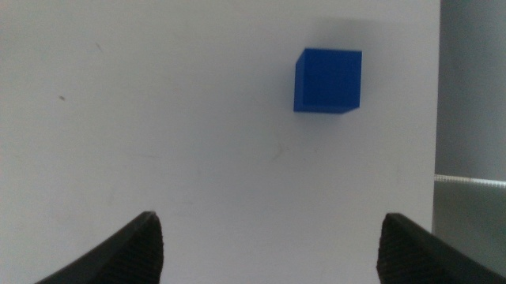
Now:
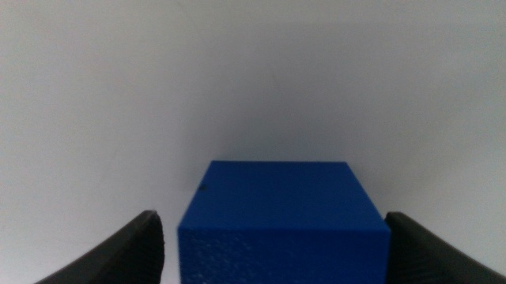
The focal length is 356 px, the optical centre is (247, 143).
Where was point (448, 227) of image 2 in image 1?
[385, 100]
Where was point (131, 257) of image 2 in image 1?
on the gripper
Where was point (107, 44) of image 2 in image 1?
[263, 24]
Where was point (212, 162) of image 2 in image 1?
[297, 68]
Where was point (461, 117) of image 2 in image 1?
[386, 58]
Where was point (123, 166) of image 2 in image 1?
[262, 68]
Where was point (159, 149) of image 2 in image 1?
[277, 62]
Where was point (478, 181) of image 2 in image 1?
[394, 82]
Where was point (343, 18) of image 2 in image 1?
[345, 22]
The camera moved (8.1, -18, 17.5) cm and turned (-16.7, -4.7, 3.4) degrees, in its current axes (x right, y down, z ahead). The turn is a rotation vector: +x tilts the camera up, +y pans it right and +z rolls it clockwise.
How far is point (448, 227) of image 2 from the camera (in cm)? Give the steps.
In image 1: (385, 100)
Lens distortion: small
With the camera's turn undone = (385, 100) rotated by (16.7, 4.7, -3.4) degrees = (428, -27)
Disparity in y = -27 − 227 = -254 px
Pixels from centre = -27 − 143 = -170 px
Depth = (focal length × move down − pixels from centre × move ahead) ÷ disparity = (356 × (-18) − (-170) × 17.5) ÷ (-254) = (-6408 − (-2975)) ÷ (-254) = -3433 ÷ (-254) = 13.5 cm
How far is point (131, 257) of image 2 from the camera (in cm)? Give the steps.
In image 1: it moves with the camera, so can't triangulate
Depth by eye ≈ 9.4 cm
